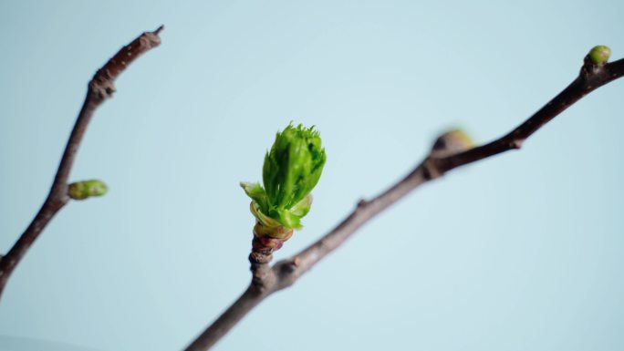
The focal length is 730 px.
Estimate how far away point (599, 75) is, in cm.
9.8
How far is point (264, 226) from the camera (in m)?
0.11
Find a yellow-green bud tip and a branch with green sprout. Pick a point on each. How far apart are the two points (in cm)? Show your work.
Yellow-green bud tip: at (452, 143), depth: about 11.0 cm
Branch with green sprout: at (283, 192), depth: about 10.6 cm
Difference in the image plane: about 2.7 cm
Depth difference = 11.0 - 10.6 = 0.4 cm
Distance = sqrt(difference in the image plane^2 + depth difference^2) = sqrt(2.7^2 + 0.4^2) = 2.7 cm
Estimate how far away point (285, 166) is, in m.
0.10
